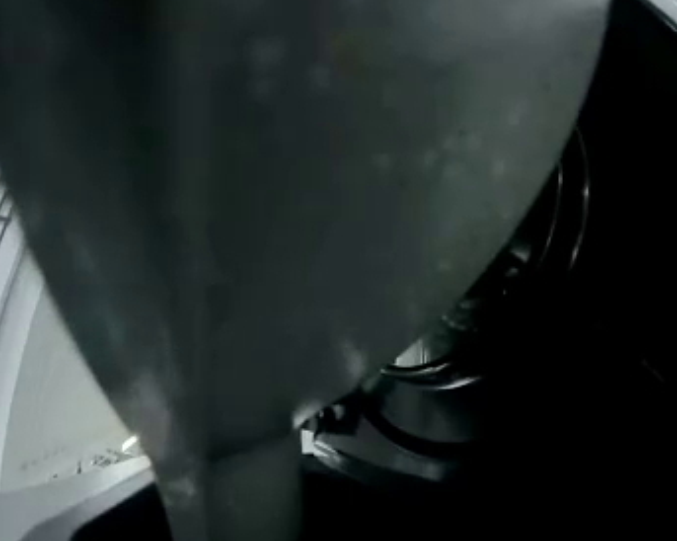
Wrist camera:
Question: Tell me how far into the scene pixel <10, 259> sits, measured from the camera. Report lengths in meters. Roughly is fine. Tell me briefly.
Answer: Pixel <10, 259> sits about 1.4 m away.

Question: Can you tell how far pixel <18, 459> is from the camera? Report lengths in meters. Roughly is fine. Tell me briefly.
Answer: Roughly 1.3 m.

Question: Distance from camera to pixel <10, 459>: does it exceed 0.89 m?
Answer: Yes

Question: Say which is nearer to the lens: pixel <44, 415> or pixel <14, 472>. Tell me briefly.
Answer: Pixel <14, 472> is closer to the camera.

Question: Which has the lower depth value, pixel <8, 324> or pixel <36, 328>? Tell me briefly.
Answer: That would be pixel <8, 324>.

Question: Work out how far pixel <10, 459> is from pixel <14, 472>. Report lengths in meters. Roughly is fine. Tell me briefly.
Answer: ~0.3 m

